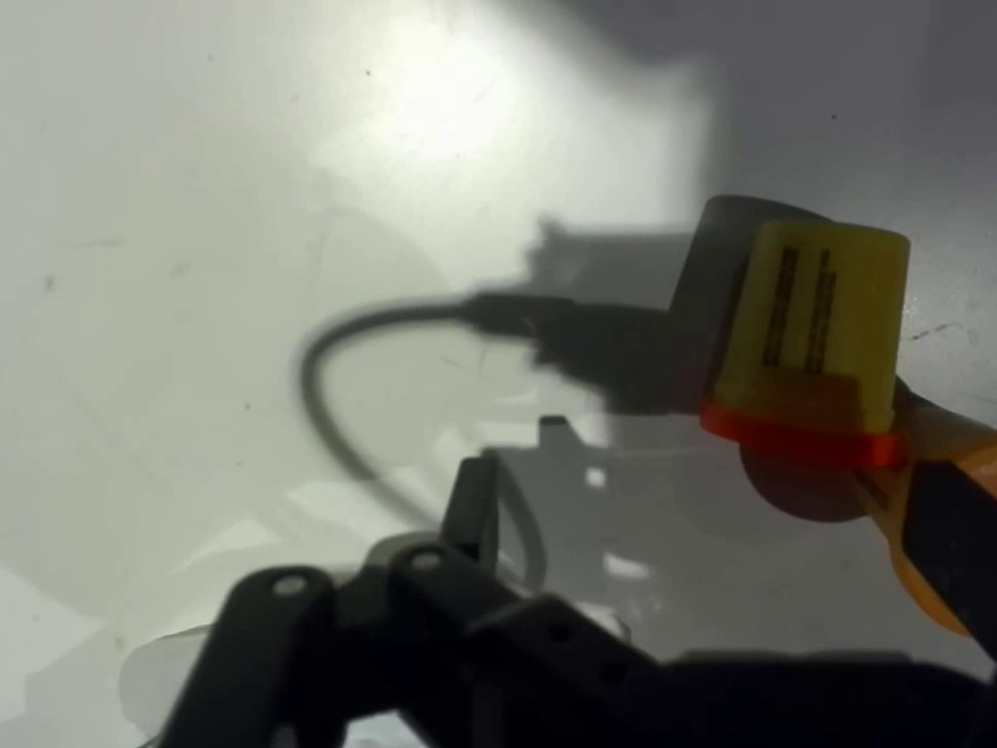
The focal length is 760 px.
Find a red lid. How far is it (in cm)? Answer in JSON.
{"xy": [832, 449], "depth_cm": 18.5}
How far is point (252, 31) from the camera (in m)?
0.209
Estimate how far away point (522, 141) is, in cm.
21.4
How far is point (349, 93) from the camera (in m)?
0.212
